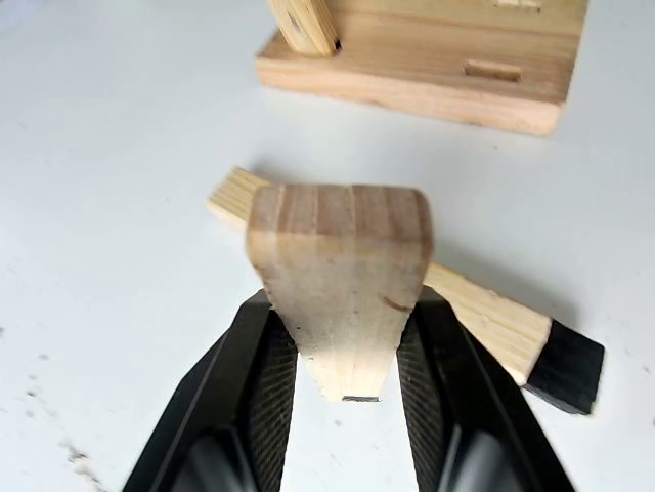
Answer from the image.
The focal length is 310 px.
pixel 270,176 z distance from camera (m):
0.23
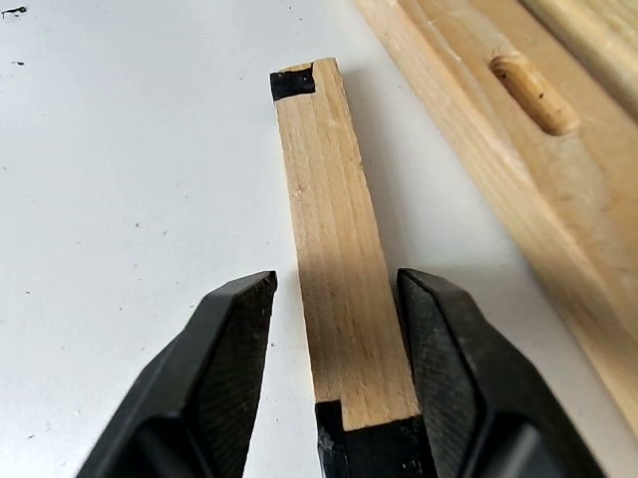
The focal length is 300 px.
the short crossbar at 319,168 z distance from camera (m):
0.11
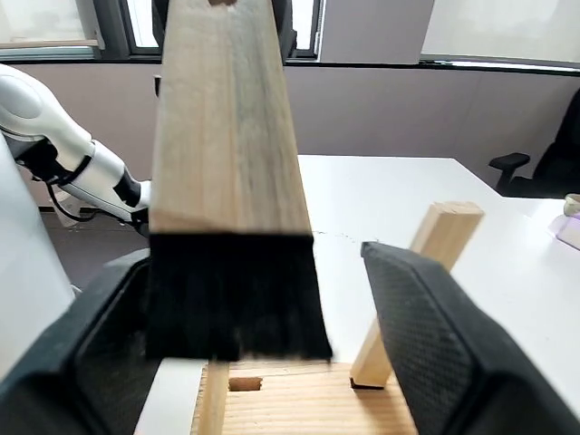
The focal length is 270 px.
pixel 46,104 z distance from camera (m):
0.28
